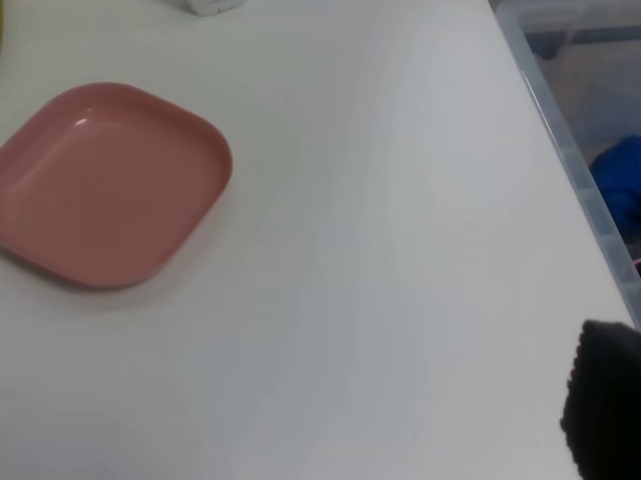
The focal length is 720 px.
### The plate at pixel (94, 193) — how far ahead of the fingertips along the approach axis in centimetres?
32.2 cm more.

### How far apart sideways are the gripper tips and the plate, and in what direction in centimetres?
Something like 10.2 cm to the left.

